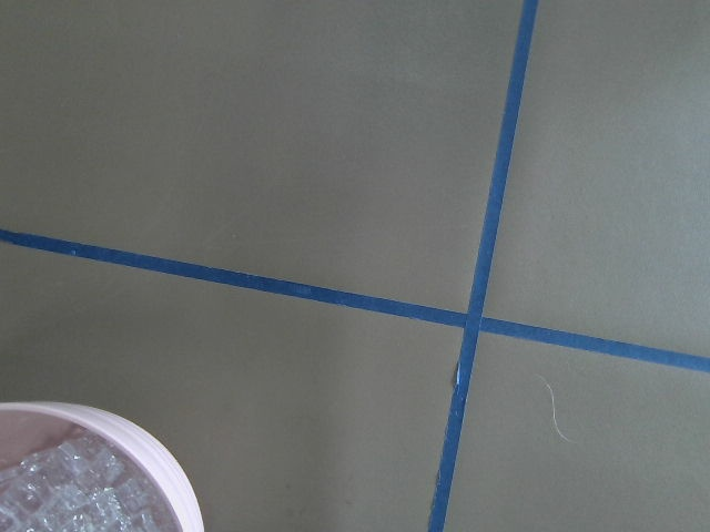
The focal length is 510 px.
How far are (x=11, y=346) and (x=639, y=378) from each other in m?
0.446

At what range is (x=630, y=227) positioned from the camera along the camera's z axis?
36.1cm

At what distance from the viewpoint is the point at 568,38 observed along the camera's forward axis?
368mm

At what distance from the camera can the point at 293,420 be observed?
36.1cm

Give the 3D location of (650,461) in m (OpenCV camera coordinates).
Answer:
(0.204, 0.137, 0.354)

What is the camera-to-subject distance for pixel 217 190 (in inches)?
14.53

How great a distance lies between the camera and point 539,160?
1.195 ft

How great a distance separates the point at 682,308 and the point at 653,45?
188mm

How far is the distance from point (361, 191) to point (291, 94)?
87mm

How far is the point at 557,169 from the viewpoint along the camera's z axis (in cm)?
36.4

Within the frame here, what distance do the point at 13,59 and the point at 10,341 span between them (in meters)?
0.208

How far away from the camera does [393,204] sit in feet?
1.199

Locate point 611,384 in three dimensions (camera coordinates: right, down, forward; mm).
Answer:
(178, 84, 357)

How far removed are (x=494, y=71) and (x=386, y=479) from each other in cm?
29.9

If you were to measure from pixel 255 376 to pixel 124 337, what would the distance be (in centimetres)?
9.8

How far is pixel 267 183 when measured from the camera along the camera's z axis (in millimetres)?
368

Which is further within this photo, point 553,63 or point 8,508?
point 553,63

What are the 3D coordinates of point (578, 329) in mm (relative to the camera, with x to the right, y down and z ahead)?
(155, 46, 359)

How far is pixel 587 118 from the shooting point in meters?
0.365
